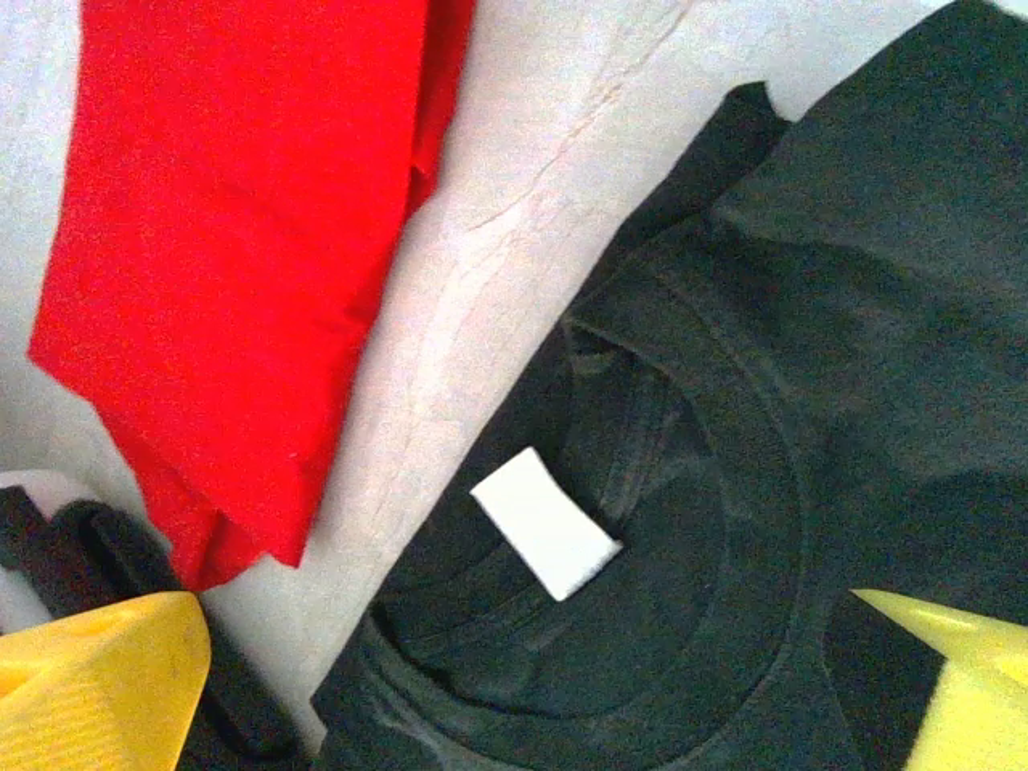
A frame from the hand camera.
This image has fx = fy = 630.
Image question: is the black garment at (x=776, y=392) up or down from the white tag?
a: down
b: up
b: up
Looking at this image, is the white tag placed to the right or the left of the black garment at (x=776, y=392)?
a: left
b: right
a: left
